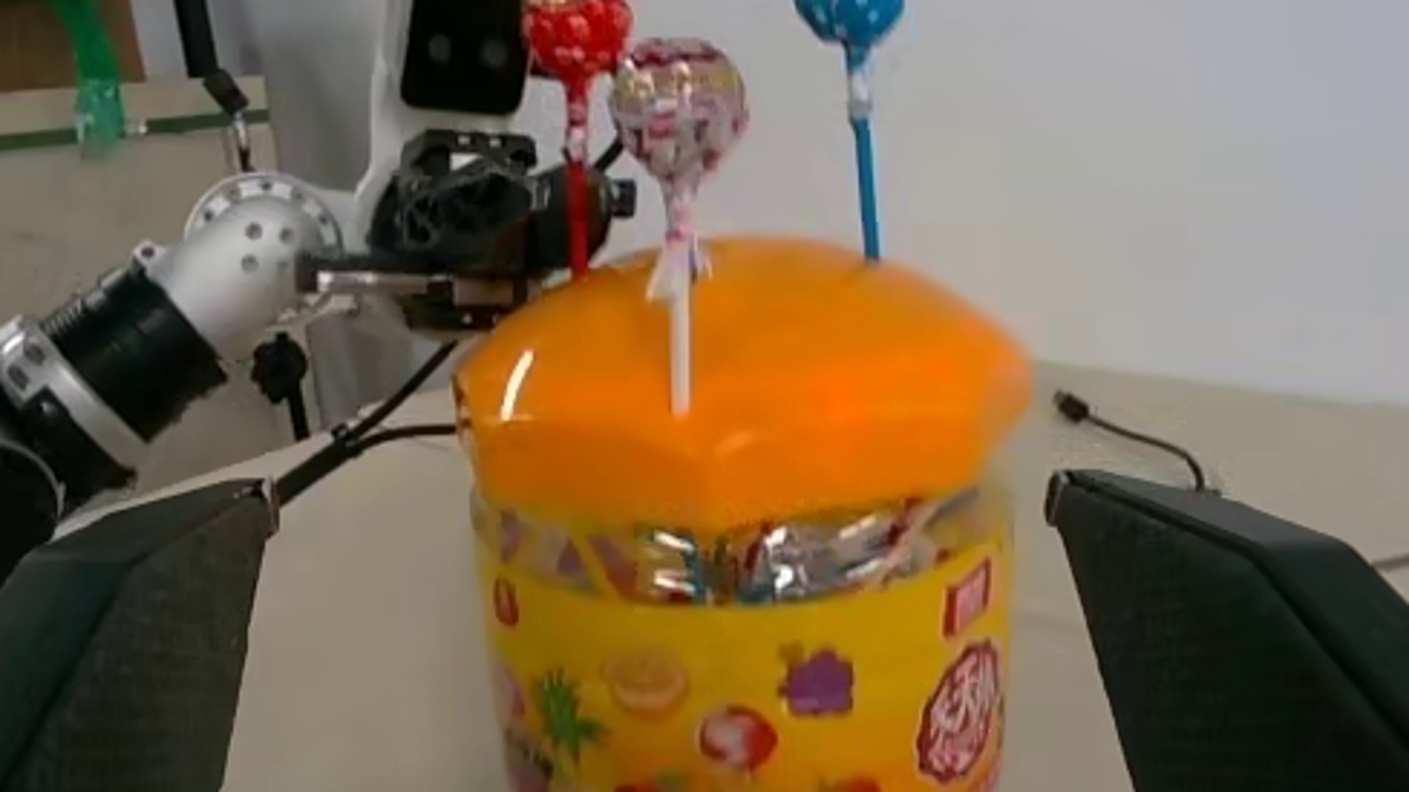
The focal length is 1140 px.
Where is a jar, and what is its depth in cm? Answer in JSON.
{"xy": [744, 594], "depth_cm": 22.6}
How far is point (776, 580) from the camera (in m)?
0.223
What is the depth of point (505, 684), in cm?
27.2
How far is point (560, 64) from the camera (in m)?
0.270
